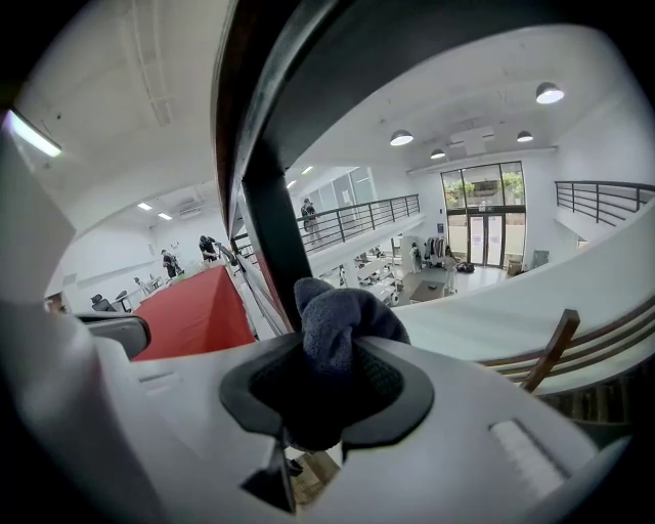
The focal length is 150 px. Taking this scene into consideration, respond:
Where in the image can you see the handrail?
[308, 73]

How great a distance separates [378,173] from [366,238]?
2.408 m

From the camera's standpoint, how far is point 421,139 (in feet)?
13.579

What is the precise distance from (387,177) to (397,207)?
1.159m

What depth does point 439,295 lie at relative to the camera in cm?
359.5

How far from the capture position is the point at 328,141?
3173 millimetres

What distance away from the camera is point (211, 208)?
546.3 cm

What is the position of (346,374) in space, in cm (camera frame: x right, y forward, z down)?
(0.9, 7.9, 6.9)

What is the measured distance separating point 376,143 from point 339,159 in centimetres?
163.5

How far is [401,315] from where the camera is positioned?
1942 mm

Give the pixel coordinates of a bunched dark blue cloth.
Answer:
(340, 312)

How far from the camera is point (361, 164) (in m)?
3.996

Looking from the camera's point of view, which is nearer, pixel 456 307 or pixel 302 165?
pixel 456 307

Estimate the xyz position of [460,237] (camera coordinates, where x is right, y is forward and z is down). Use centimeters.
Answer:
(554.7, 548.5, -86.1)

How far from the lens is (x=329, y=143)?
321.4 cm

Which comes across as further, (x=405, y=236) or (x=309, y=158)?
(x=405, y=236)

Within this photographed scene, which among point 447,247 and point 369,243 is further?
point 447,247

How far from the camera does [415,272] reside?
6.725 m

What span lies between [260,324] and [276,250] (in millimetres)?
1463
